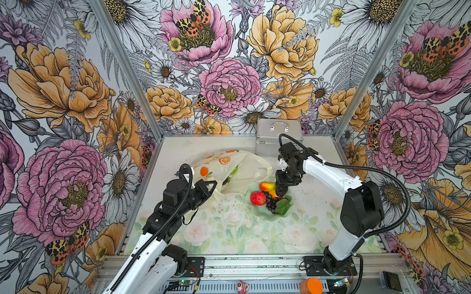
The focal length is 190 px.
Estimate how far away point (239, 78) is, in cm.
99.0
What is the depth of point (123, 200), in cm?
89.7
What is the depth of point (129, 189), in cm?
94.7
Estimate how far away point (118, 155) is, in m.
0.865
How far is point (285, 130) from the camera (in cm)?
106.4
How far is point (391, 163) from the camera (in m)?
0.842
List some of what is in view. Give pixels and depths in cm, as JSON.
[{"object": "green leaf grape bunch", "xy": [280, 206], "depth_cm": 83.9}]
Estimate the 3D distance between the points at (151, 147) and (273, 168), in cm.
79.3
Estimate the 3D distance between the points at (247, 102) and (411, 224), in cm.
93.3
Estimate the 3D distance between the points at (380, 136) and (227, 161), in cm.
74.9
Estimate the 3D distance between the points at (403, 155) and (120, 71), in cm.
132.1
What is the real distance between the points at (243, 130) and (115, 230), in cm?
88.5
